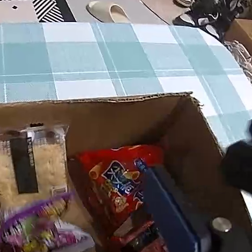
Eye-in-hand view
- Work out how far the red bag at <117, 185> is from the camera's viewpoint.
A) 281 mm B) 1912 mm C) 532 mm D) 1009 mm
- A)
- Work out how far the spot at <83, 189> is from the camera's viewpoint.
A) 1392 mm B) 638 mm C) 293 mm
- C)
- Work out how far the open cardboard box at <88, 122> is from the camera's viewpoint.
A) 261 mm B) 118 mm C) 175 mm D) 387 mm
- A)
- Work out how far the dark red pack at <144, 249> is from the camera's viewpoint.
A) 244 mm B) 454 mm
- A)
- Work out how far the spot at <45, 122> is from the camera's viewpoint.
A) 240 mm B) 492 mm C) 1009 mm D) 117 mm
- A)
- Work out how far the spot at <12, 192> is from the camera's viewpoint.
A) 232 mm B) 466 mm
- A)
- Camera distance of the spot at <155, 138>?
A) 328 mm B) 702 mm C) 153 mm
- A)
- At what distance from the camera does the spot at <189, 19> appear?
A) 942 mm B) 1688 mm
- B)
